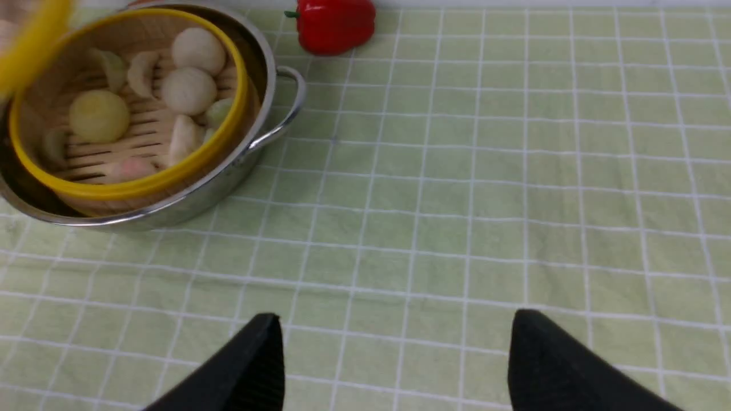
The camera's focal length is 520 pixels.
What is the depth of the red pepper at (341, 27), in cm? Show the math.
Physical size ≈ 8.9 cm
Edges: (297, 27), (374, 27)
Size in the image = 374 - 297 = 77 px
Distance from the camera = focal length · physical size / size in the image = 520 · 8.9 / 77 = 60.1 cm
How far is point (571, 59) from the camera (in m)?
0.556
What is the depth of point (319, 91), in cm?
57.4
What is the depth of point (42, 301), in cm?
48.2
